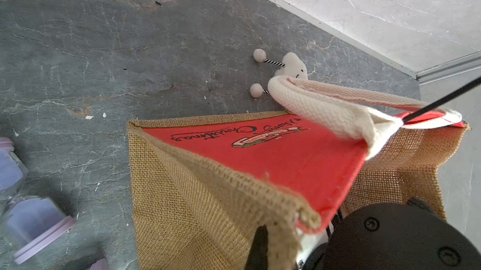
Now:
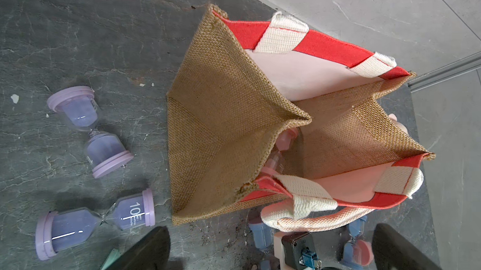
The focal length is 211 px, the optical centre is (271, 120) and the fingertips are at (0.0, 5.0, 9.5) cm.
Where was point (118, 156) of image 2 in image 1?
[53, 230]
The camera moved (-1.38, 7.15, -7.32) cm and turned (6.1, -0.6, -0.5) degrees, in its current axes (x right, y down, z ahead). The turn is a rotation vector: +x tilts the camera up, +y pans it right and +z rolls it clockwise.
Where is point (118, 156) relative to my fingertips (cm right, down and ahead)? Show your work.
Same point in image 1: (53, 230)
Lens distortion: small
Without the rotation = (53, 230) rotated by (-6.1, 0.6, 0.5) degrees = (43, 257)
Disparity in y = 257 - 156 = 101 px
Pixels from centre = 257 - 120 = 137 px
Depth = (focal length · move down - pixels from centre · move ahead) / disparity = (211 · 7.15 - 137 · (-7.32)) / 101 = (1508.65 - (-1002.84)) / 101 = 2511.49 / 101 = 24.9 cm
Right of the camera ≈ -18.1 cm
Down from the camera ≈ 3.9 cm
From the fingertips = (right, down, depth) - fingertips = (-18.1, 3.9, 24.9) - (0.0, 5.0, 9.5) = (-18.1, -1.1, 15.4) cm
Is that point where the fingertips would close? no
